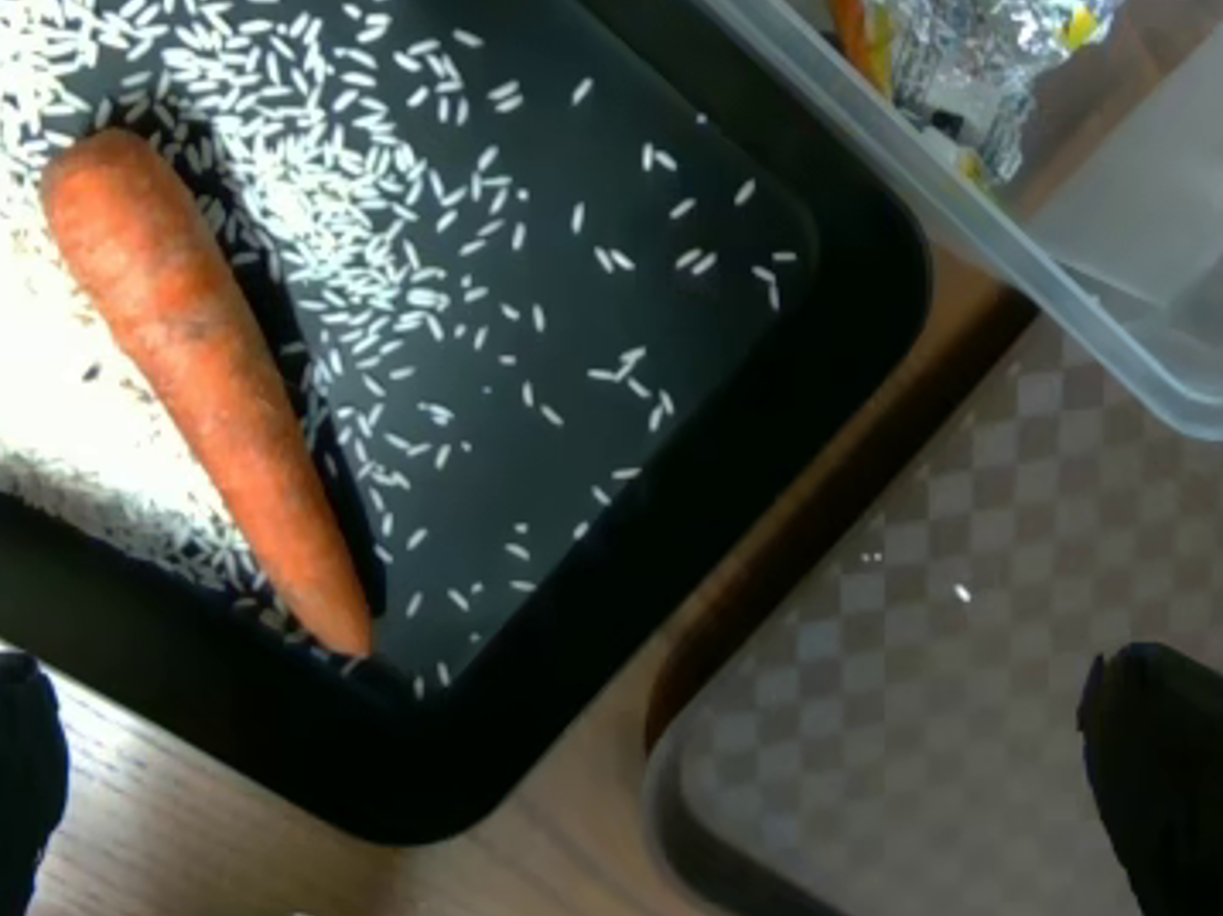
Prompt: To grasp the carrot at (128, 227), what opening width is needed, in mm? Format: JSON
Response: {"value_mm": 24}

